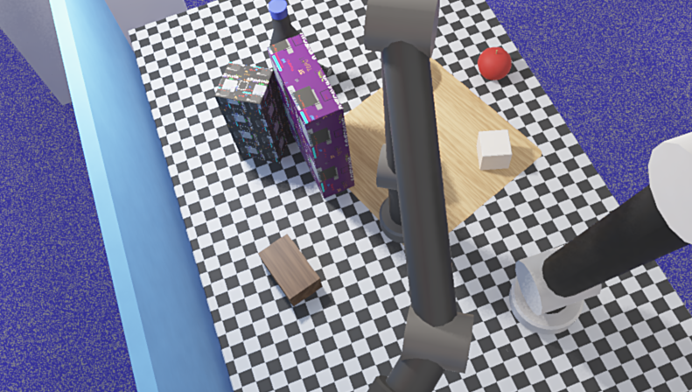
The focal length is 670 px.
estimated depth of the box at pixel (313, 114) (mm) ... 973
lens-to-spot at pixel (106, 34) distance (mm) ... 1193
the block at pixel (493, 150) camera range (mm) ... 1142
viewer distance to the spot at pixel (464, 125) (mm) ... 1227
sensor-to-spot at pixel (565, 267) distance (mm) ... 834
